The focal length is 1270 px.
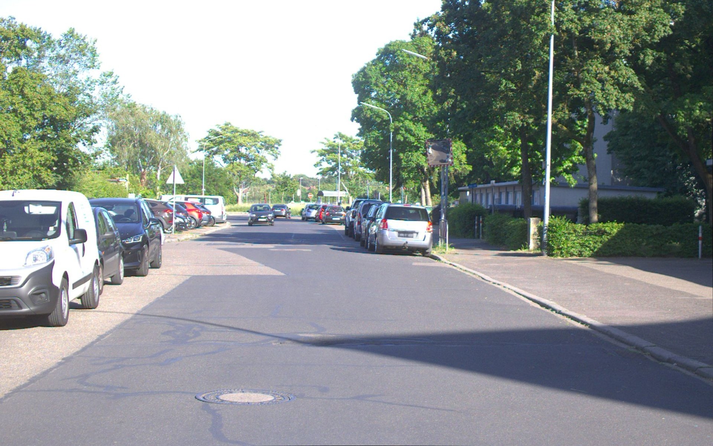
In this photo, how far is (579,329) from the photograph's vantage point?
16.9m

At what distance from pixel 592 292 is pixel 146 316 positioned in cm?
992

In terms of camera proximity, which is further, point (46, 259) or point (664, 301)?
point (664, 301)

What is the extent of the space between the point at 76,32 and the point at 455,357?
2161 inches

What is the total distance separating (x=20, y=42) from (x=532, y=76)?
28600 millimetres

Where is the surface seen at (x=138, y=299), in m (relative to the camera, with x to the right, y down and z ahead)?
(-3.40, 1.27, 20.10)

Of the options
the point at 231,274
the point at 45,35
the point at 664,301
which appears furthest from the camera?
the point at 45,35

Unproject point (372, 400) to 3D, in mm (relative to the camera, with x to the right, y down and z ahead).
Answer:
(142, 1400, 9835)

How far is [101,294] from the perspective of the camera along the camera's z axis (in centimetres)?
1843

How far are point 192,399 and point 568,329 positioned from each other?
318 inches

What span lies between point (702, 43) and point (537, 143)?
37.7ft

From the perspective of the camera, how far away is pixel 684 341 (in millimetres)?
15378

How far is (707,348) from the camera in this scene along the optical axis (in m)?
14.6

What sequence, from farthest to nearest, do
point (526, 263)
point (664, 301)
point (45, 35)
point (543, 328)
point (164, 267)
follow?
point (45, 35) > point (526, 263) > point (164, 267) > point (664, 301) > point (543, 328)

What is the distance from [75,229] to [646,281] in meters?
13.7

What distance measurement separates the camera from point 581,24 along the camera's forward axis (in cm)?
3640

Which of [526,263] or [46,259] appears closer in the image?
[46,259]

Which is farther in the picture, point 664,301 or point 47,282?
point 664,301

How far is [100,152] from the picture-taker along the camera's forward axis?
64765 mm

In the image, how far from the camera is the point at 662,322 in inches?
716

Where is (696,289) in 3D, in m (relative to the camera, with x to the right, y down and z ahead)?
(6.47, 1.34, 24.07)

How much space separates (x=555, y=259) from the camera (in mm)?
35063

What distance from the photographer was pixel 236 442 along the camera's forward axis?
814 centimetres
